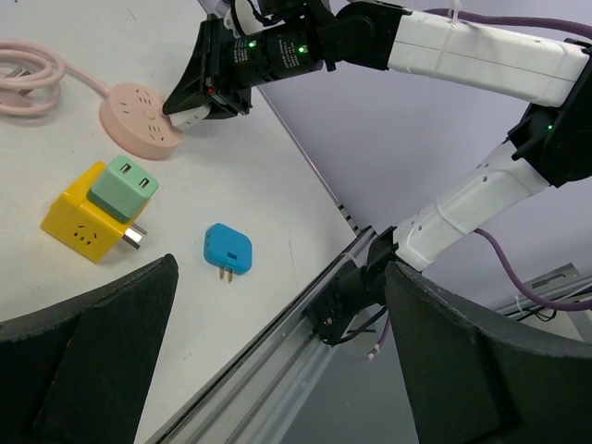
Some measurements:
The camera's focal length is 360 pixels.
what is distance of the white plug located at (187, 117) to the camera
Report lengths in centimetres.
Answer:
~45.7 centimetres.
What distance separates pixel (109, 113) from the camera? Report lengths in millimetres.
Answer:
~417 millimetres.
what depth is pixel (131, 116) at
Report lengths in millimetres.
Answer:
~433 millimetres.
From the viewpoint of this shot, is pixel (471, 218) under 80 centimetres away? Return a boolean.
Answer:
True
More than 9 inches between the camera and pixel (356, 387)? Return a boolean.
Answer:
True
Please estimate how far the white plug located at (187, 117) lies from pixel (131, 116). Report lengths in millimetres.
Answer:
~65 millimetres.
